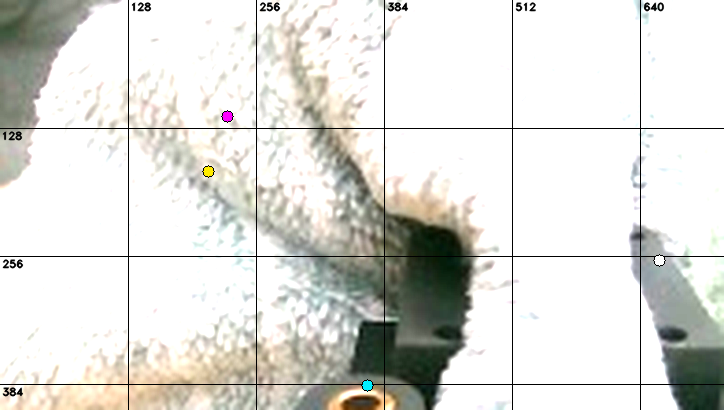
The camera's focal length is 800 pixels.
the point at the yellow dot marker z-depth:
10.6 cm
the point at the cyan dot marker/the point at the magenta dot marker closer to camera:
the point at the cyan dot marker
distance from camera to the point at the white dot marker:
9.3 cm
